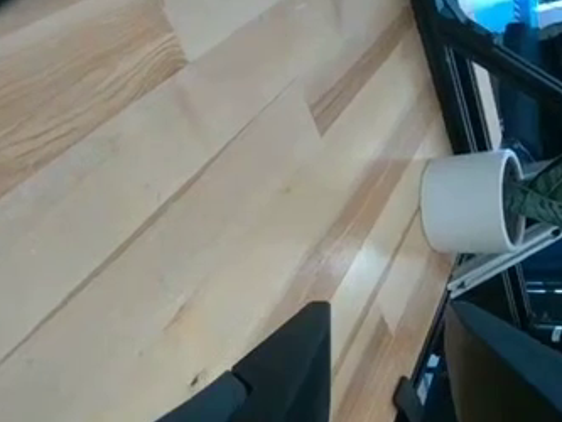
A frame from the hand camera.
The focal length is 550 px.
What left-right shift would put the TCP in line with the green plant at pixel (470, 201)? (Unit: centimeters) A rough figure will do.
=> 10cm to the right, more or less.
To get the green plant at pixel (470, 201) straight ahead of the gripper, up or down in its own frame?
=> You'd move down.
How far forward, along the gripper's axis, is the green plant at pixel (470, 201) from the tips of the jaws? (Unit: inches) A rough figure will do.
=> Roughly 15in ahead of the tips.
